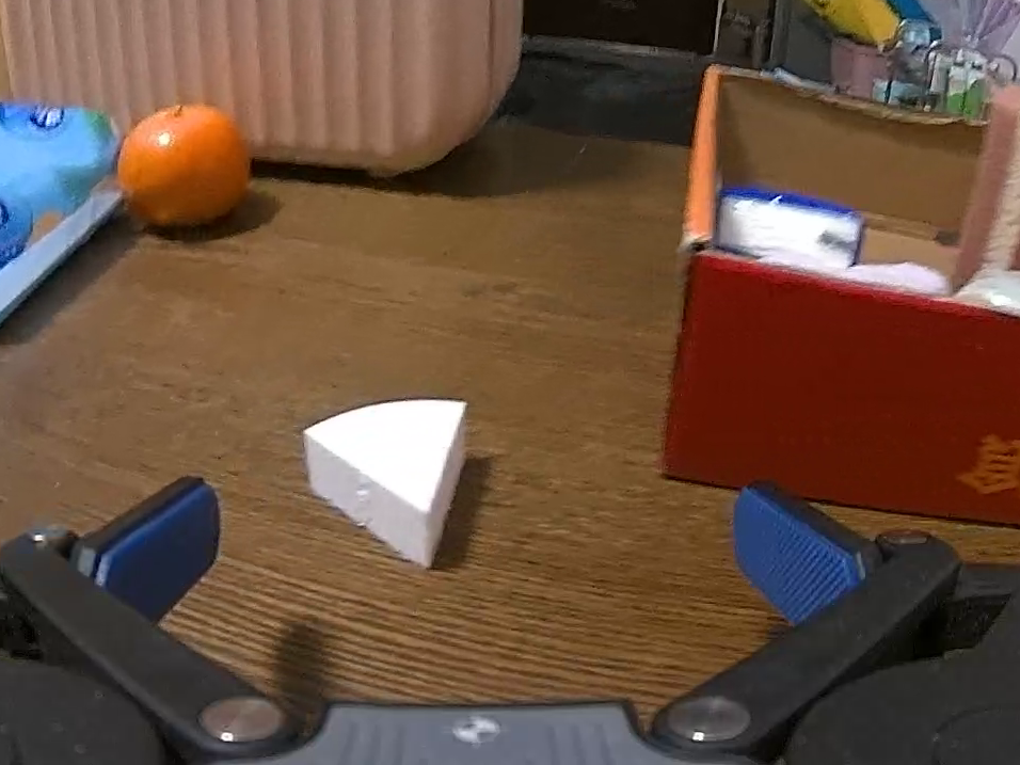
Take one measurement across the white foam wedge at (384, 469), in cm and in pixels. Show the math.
Actual size ≈ 3.8 cm
Opposite edges: (384, 402), (384, 544)
Size in the image = 544 - 402 = 142 px
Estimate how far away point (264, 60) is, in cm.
38.8
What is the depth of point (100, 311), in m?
0.298
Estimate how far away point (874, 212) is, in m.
0.385
